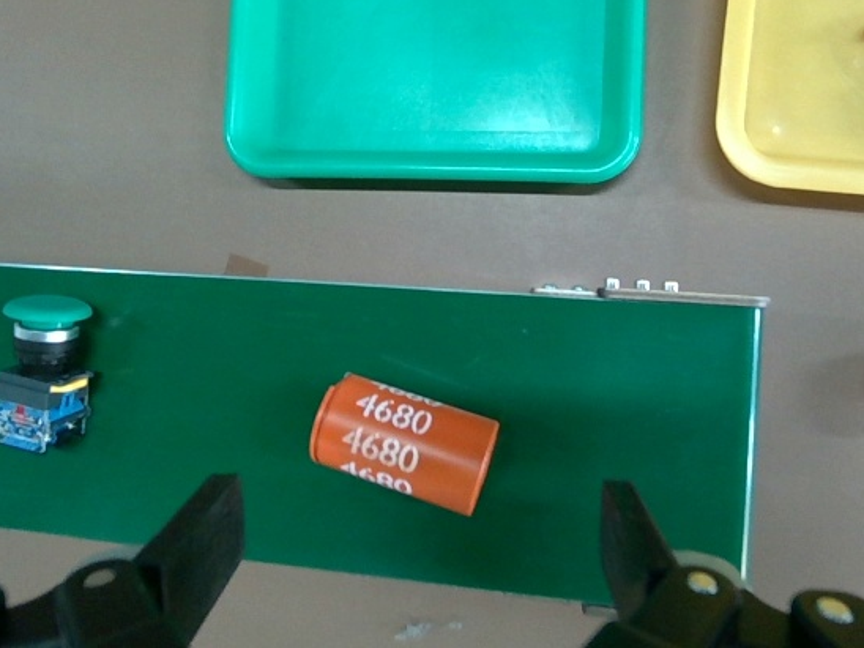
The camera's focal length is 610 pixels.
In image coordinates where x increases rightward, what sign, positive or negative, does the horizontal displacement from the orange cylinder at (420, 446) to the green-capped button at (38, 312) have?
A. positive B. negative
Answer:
B. negative
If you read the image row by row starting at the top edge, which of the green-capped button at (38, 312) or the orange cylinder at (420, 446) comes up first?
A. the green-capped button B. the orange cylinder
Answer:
A. the green-capped button
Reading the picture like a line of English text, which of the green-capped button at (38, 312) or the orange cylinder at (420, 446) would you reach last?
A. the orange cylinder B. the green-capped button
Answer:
A. the orange cylinder
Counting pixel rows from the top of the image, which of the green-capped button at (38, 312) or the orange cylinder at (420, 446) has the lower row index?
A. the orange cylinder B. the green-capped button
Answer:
B. the green-capped button
